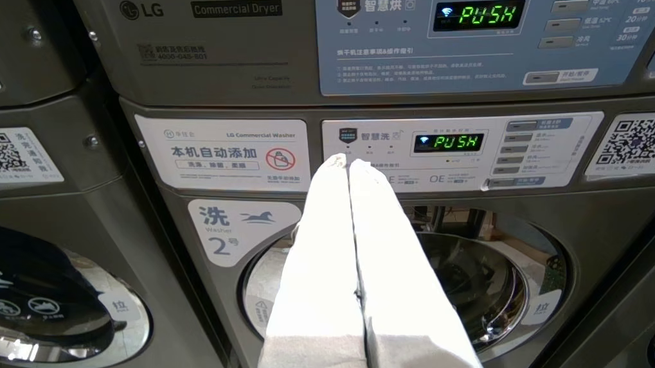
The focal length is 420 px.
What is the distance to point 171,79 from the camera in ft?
1.315

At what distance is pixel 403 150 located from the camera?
0.454 meters

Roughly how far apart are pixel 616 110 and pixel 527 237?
0.683ft

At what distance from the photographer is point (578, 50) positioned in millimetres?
377

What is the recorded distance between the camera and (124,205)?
0.578 metres

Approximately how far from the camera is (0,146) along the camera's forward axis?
0.474 metres

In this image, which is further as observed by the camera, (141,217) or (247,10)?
(141,217)

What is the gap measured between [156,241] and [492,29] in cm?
54.3

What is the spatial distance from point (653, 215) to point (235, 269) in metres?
0.566

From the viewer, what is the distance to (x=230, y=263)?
0.620 m

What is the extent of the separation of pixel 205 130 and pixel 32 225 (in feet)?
1.092

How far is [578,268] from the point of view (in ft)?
2.074

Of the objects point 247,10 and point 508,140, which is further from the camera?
point 508,140

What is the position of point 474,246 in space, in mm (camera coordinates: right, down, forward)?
(204, 89, 600)

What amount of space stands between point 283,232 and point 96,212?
10.12 inches

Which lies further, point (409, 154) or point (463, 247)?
point (463, 247)

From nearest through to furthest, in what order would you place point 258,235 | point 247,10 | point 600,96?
point 247,10 < point 600,96 < point 258,235

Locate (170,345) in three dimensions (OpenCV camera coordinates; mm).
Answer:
(-331, 340, 861)

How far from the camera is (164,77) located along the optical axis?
0.399 meters

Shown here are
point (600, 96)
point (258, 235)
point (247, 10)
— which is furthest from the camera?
point (258, 235)

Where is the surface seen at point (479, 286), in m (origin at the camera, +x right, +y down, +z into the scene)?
(0.239, 0.162, 0.673)

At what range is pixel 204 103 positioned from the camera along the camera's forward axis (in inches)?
16.50

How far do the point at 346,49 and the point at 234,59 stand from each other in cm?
10.0
